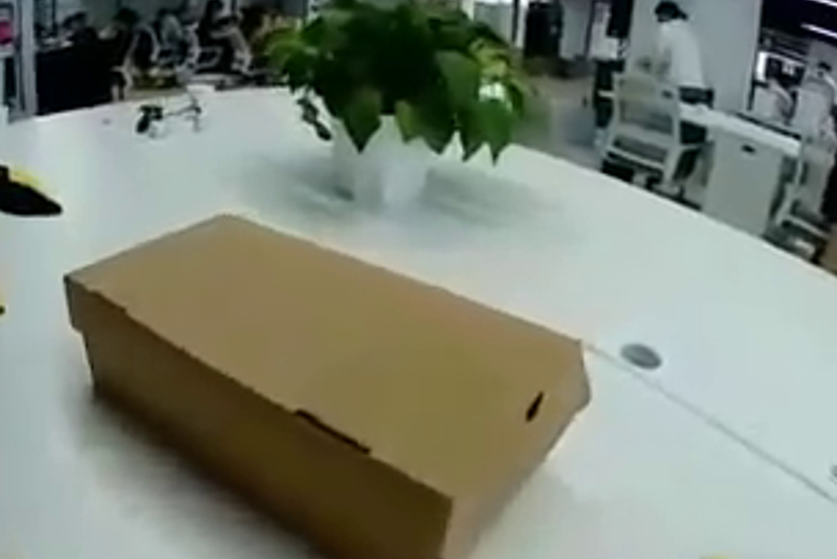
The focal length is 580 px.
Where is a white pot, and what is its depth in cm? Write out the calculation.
Position in the image: (378, 177)
Edge pixels: (334, 162), (430, 162)
Size in the image = 430 - 334 = 96 px
Real size ≈ 13.6 cm
Depth = focal length * real size / size in the image = 580 * 13.6 / 96 = 82.2 cm
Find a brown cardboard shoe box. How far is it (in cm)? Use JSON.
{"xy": [373, 406], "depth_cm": 26.0}
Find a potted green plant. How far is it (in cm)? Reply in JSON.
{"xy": [408, 81], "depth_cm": 67.6}
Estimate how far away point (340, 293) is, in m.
0.354
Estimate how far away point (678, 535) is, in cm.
30.0
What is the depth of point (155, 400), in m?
0.340
